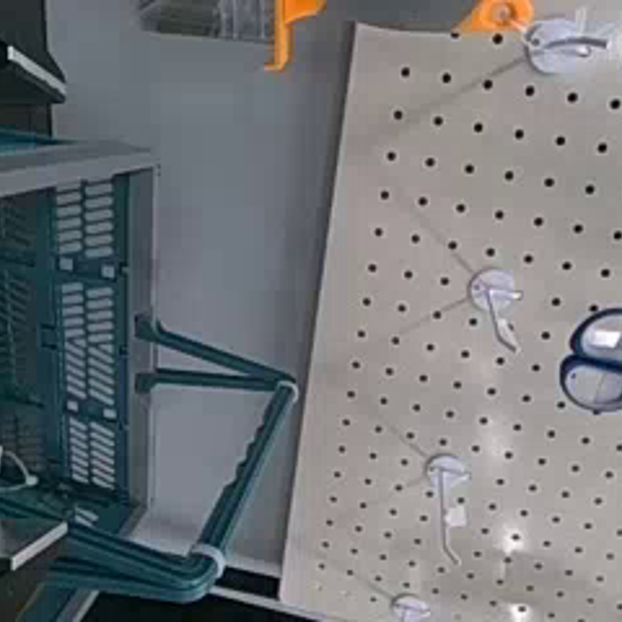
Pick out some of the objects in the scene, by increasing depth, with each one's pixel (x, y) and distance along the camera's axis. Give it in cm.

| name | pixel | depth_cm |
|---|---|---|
| metal pegboard hook | [558, 45] | 37.2 |
| metal pegboard hook | [493, 291] | 43.5 |
| metal pegboard hook | [444, 472] | 50.2 |

